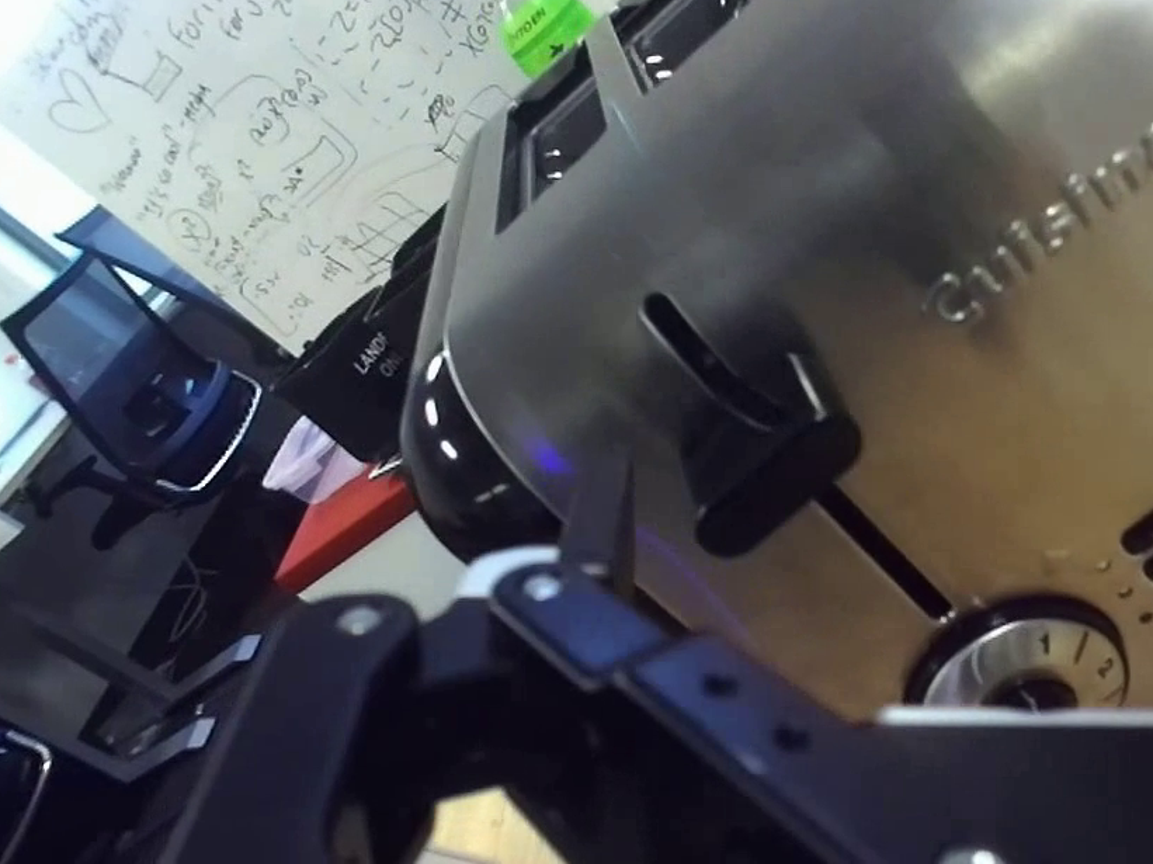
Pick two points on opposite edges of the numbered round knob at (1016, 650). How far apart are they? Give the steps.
Physical size ≈ 4.3 cm
Endpoints: (926, 647), (1125, 655)
Size in pixels = √((1125 − 926)² + (655 − 647)²) = 199 px
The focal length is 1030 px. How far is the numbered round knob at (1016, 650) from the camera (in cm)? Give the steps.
Depth = focal length × physical size / size in pixels = 1030 × 4.3 / 199 = 22.3 cm
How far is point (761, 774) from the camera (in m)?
0.080
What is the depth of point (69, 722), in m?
2.696
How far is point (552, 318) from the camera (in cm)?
19.6
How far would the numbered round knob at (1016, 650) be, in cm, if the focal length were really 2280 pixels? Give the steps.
Depth = focal length × physical size / size in pixels = 2280 × 4.3 / 199 = 49.3 cm
